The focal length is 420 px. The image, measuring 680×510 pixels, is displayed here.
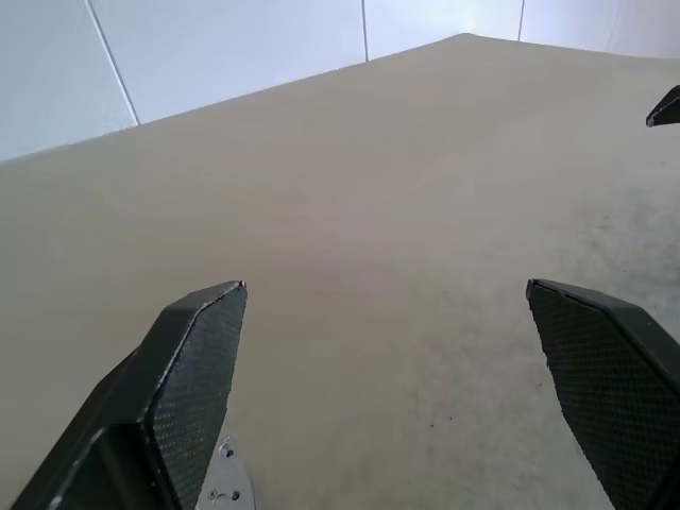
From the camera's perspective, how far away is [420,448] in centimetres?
16.7

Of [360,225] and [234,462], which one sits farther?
[360,225]

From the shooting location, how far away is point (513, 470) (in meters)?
0.16

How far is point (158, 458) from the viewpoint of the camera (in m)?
0.06

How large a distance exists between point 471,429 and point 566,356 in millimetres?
98

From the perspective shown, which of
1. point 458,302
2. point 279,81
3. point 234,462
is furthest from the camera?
point 279,81

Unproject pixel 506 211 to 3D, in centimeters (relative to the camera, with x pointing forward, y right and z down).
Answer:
(29.4, 11.6, -3.4)

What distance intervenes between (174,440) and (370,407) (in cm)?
13.1

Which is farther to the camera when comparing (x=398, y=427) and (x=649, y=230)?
(x=649, y=230)

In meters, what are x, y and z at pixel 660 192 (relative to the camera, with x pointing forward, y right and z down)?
(0.292, 0.226, -0.048)

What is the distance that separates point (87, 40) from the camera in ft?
1.56

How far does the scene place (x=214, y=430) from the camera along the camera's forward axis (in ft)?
0.26

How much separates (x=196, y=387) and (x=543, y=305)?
0.08 metres

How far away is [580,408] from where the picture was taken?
0.268 feet

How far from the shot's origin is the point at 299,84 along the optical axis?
0.64 metres

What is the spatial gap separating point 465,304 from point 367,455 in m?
0.10

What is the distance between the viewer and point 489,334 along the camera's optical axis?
0.21 meters

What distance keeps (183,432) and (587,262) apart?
0.819 feet

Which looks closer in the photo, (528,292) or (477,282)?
(528,292)

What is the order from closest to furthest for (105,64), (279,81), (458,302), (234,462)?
(234,462)
(458,302)
(105,64)
(279,81)

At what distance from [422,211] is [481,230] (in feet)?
0.15

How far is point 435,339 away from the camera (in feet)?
0.69

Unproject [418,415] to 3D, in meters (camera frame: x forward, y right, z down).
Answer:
(0.178, 0.033, 0.066)
